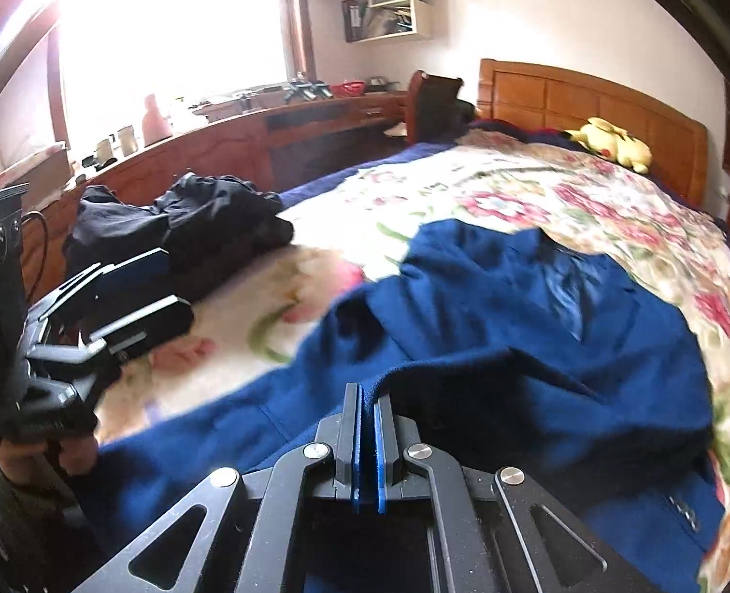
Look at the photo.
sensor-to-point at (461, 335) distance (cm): 25.9
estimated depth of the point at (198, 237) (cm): 33.7
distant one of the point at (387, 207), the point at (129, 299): point at (387, 207)
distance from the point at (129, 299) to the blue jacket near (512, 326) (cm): 43.7
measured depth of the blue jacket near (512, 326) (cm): 26.3
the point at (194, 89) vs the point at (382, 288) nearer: point at (382, 288)
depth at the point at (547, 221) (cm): 52.1
